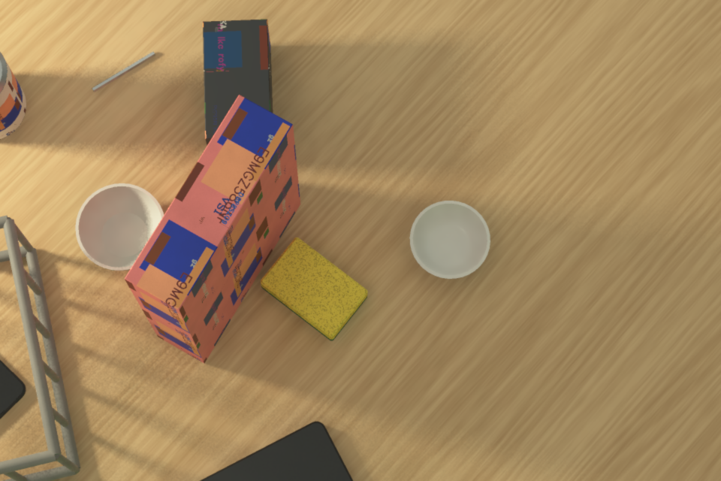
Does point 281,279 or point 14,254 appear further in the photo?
point 281,279

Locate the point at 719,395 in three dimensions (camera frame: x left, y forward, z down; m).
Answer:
(-0.356, 1.676, 0.154)

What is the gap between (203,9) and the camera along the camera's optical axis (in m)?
1.769

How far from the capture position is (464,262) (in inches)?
66.91

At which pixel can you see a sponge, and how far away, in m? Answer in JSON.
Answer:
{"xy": [314, 288], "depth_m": 1.673}

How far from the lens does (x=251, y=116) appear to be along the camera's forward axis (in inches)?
57.57

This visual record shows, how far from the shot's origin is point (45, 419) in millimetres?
1536

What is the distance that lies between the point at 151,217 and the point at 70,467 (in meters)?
0.265

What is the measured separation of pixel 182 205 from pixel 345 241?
302 millimetres

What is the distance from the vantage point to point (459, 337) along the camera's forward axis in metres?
1.688

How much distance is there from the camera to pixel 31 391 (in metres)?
1.671

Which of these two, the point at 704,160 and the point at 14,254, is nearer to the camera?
the point at 14,254

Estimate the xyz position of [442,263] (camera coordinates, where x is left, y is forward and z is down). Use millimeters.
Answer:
(-83, 1702, 23)

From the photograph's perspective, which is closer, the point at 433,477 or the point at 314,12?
the point at 433,477

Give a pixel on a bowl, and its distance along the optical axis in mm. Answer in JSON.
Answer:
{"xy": [117, 225], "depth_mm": 1708}

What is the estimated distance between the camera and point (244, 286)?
5.453 feet

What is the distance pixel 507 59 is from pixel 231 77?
29.5 centimetres

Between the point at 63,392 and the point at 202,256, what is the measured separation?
30.8cm

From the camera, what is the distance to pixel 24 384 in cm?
166.8
